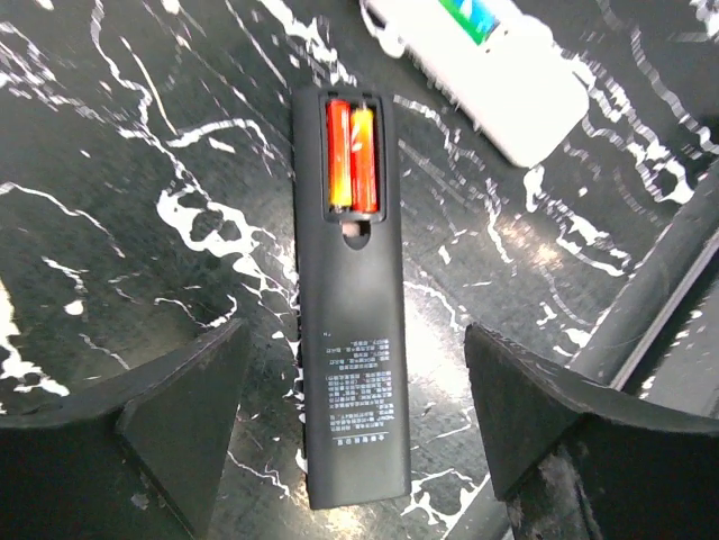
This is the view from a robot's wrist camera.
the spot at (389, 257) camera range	18.9 centimeters
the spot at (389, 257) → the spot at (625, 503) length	13.5 centimeters
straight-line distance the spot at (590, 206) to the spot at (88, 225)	24.2 centimeters
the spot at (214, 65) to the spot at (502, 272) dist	16.7 centimeters
